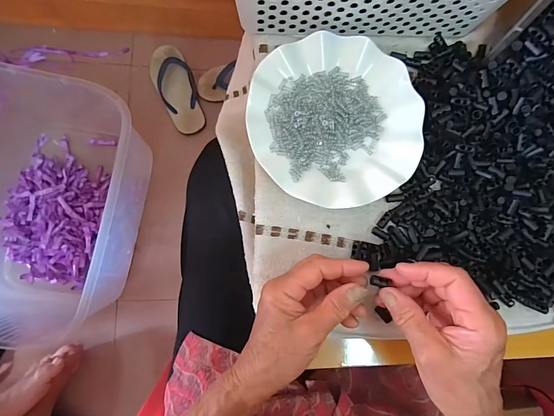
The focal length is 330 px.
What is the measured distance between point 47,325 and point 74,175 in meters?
0.411

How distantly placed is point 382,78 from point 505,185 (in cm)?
17.7

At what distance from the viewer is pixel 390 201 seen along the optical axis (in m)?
0.349

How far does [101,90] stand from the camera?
609 millimetres

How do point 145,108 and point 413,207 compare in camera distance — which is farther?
point 145,108

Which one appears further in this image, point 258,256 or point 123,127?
point 123,127

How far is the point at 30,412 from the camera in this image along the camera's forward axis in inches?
25.15

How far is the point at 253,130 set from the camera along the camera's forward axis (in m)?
0.331

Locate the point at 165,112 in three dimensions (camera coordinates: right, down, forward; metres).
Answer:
(-0.281, -0.244, 0.841)

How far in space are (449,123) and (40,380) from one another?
0.822 metres

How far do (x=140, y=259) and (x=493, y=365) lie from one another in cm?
76.0

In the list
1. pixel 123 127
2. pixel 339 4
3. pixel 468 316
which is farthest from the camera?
pixel 123 127

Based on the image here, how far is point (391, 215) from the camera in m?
0.344

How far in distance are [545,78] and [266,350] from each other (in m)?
0.370

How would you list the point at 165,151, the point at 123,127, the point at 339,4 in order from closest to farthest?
the point at 339,4, the point at 123,127, the point at 165,151

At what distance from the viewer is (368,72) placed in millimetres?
355

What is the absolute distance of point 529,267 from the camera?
339 millimetres

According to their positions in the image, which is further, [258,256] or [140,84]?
[140,84]

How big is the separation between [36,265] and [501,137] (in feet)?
3.034

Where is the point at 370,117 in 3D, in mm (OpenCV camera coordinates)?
(103, -99, 352)

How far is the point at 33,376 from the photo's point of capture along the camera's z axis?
0.646m

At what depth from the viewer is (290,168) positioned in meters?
0.335

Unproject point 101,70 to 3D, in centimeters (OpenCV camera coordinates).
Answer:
(-44.2, -34.9, 84.5)
